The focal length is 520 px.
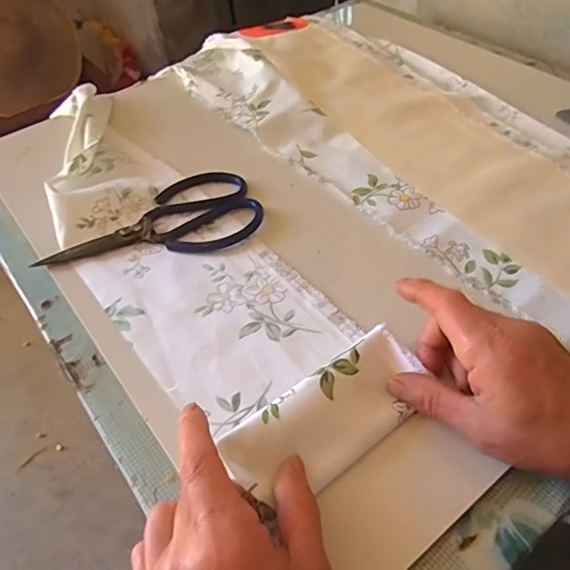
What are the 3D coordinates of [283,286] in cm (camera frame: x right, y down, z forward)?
(-0.1, 0.1, 42.0)

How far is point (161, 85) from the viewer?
659 mm

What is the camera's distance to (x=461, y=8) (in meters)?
0.83

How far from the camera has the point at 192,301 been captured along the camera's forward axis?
415 millimetres

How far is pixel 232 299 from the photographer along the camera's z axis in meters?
0.41

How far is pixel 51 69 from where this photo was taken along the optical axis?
4.465 ft

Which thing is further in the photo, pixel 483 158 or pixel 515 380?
pixel 483 158

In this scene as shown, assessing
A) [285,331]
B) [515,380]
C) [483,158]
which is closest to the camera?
[515,380]

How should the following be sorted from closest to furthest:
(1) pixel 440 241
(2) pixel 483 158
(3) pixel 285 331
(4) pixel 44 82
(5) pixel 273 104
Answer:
1. (3) pixel 285 331
2. (1) pixel 440 241
3. (2) pixel 483 158
4. (5) pixel 273 104
5. (4) pixel 44 82

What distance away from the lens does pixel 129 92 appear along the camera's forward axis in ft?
2.15

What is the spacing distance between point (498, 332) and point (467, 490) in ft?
0.32

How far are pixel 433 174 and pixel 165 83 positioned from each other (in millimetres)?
371

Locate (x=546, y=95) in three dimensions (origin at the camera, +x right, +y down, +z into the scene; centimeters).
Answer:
(32.2, -23.4, 63.8)

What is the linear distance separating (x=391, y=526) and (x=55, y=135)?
53.8cm

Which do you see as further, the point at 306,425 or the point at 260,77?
the point at 260,77

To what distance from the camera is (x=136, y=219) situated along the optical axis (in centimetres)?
48.6

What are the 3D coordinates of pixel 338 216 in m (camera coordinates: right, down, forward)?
(0.049, -0.062, 0.474)

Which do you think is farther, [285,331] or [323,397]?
[285,331]

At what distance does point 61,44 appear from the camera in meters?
1.38

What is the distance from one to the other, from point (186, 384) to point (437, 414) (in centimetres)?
16.9

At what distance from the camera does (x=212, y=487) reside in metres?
0.25

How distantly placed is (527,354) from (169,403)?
227 mm

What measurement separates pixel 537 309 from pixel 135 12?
5.791 feet
